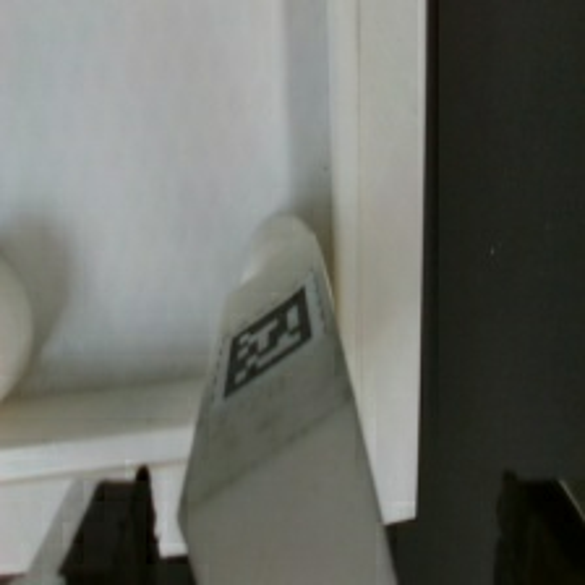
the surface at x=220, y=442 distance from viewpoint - 73 millimetres.
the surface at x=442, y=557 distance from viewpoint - 190 millimetres.
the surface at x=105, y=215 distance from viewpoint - 157 millimetres.
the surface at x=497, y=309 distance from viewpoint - 172 millimetres.
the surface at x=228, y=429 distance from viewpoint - 75 millimetres.
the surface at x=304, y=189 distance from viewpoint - 158 millimetres.
